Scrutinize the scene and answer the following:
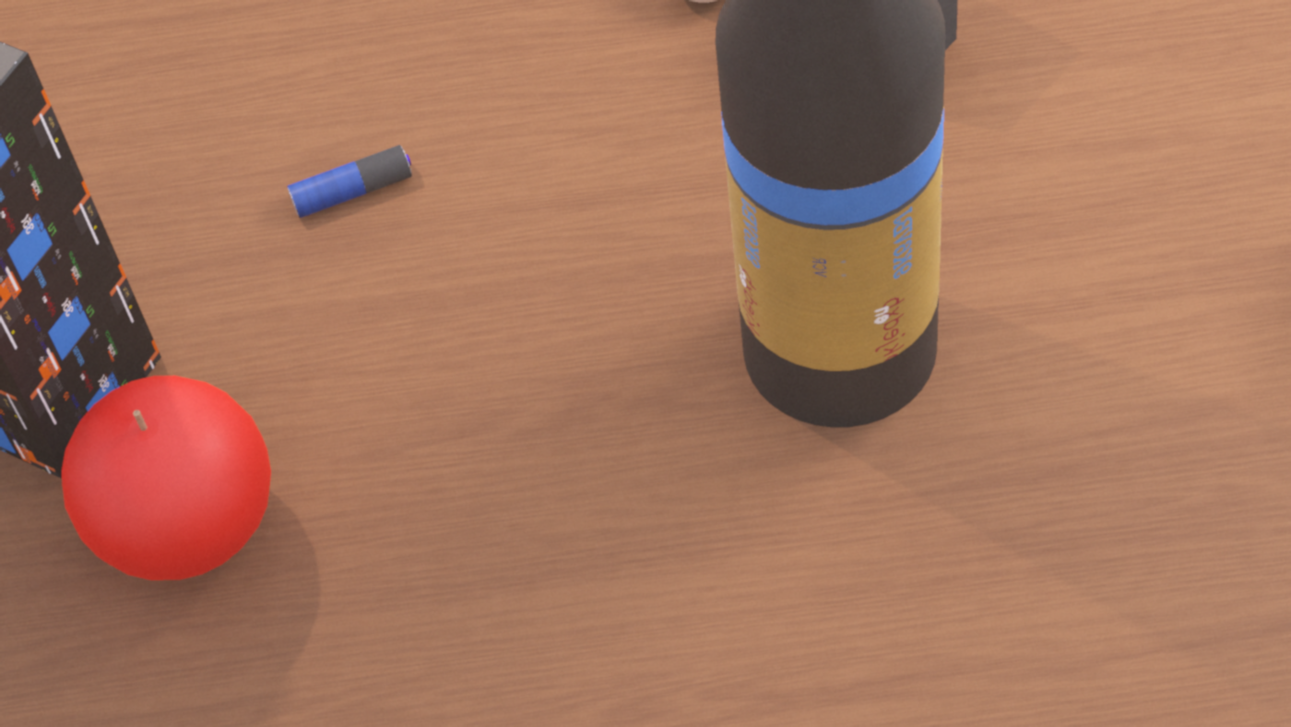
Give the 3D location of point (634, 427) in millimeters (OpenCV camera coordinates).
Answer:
(-4, 25, 973)

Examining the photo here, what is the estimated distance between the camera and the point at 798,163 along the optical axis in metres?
0.832

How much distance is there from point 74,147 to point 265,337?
0.138m

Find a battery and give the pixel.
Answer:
[349,181]

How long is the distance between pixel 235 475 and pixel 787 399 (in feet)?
0.690

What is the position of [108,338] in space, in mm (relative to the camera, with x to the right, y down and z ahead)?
(-206, -10, 967)

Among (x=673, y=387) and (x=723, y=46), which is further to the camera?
(x=673, y=387)

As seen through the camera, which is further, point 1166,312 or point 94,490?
point 1166,312

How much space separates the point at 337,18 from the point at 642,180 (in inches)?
6.53

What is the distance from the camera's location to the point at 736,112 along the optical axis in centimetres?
83.4

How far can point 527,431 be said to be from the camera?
977mm

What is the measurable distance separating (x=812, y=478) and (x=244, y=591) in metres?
0.218

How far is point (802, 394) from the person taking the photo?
95.2 cm

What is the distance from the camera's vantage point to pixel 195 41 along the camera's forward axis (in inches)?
43.37

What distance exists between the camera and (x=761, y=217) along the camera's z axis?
87.1 centimetres

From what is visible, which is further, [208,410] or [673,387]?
[673,387]

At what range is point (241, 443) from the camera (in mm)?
918

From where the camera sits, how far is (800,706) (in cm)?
90.3
